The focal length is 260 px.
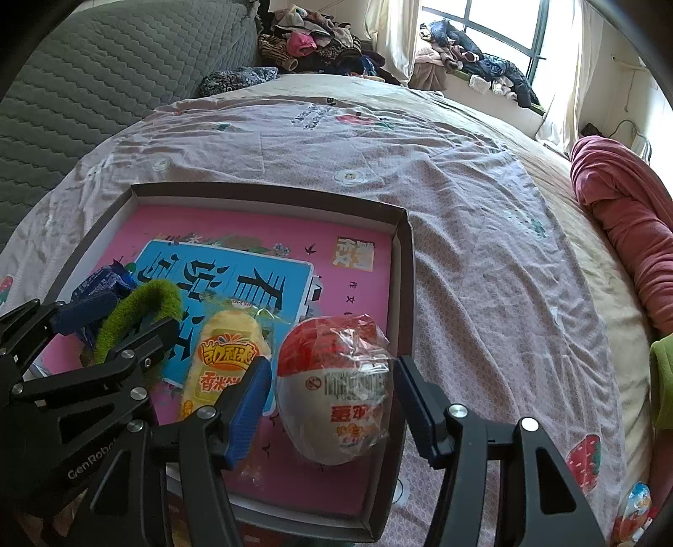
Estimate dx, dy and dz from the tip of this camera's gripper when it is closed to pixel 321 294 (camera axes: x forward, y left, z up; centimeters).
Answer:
(5.0, 1.0, 3.7)

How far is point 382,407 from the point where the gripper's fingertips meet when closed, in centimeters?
3.7

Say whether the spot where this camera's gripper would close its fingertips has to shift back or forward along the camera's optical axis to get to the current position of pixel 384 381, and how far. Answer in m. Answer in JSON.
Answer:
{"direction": "back", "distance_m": 0.025}

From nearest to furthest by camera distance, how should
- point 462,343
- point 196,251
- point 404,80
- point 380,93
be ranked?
point 462,343, point 196,251, point 380,93, point 404,80

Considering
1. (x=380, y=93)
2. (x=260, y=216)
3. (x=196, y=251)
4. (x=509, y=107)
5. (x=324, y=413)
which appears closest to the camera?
(x=324, y=413)

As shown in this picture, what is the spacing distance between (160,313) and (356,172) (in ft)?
0.787

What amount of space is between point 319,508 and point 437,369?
0.111 m

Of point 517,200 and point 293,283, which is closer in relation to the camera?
point 293,283

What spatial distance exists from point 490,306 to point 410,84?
2.243 meters

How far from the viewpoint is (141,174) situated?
265 millimetres

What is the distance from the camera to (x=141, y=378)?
8.3cm

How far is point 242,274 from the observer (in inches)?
7.25

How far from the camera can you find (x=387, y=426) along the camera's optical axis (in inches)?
4.08

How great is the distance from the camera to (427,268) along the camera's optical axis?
0.199 meters

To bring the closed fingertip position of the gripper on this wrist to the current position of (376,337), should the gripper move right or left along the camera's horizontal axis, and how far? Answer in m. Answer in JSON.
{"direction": "right", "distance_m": 0.018}

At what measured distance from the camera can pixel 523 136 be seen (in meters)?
0.784

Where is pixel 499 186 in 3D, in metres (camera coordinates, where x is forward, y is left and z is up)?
(0.305, -0.249, 0.162)

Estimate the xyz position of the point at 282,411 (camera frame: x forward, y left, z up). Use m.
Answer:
(0.102, 0.022, -0.050)

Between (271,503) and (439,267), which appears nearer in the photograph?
(271,503)

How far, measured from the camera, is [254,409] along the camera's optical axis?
0.285ft

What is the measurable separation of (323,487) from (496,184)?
0.416 metres

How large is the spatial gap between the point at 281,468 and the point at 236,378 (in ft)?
0.182

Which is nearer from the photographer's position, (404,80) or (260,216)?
(260,216)

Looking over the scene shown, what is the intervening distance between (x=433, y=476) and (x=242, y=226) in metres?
0.237

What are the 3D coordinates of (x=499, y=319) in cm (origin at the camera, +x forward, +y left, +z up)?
(17.8, -13.3, -2.0)

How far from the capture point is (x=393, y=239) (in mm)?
207

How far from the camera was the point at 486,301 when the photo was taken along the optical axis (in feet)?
0.611
